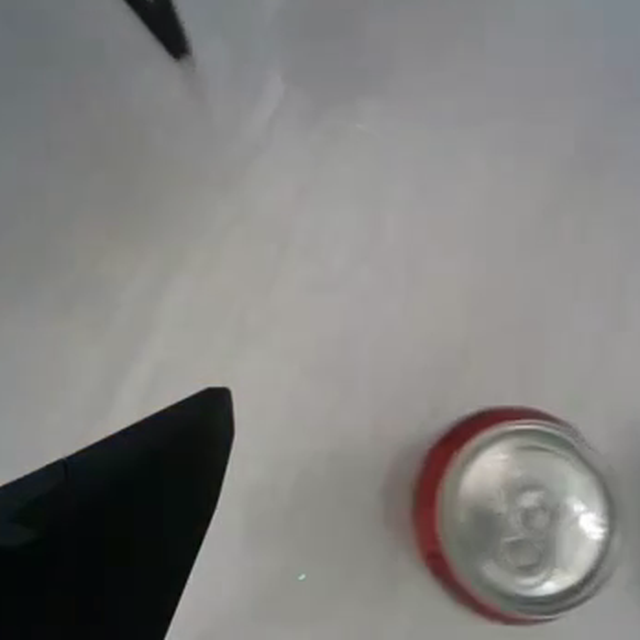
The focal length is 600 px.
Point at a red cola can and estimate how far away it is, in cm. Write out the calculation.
Location: (516, 518)
Edges: (425, 560), (600, 473)
Span in pixels = √((600 - 425)² + (560 - 473)²) = 195 px
True span ≈ 6.2 cm
Distance = focal length × true span / span in pixels = 600 × 6.2 / 195 = 19.1 cm
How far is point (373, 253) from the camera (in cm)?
32.5
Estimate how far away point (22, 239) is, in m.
0.311
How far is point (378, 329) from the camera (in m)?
0.316
